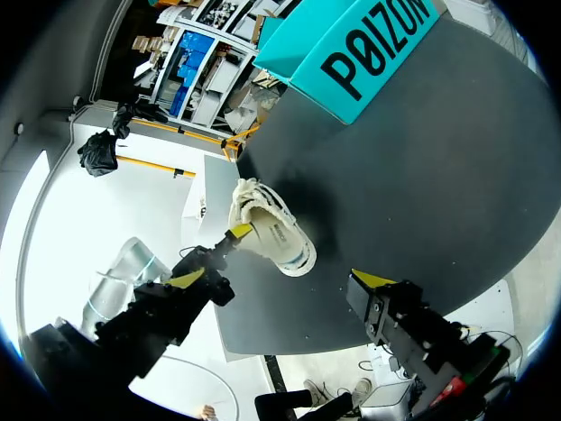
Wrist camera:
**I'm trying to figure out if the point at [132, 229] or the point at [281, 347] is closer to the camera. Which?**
The point at [281, 347] is in front.

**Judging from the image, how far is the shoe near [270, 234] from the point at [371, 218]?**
About 6.9 in apart.

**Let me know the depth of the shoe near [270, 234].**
It's 13.3 in away.

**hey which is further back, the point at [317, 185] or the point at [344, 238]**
The point at [317, 185].

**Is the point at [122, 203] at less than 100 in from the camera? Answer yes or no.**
Yes

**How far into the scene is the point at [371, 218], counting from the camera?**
Its depth is about 10.5 in.

